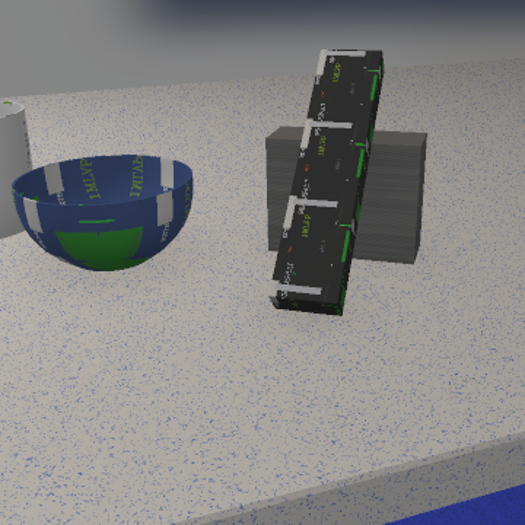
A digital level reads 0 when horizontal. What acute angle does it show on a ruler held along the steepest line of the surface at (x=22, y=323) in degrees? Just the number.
0
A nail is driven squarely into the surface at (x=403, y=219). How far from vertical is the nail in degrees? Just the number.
90
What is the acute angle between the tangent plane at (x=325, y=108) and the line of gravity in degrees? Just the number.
47
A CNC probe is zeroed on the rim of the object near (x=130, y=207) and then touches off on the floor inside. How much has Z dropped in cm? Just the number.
5
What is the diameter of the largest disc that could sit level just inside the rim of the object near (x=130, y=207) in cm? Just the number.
12
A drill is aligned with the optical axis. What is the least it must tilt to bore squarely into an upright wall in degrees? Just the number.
23
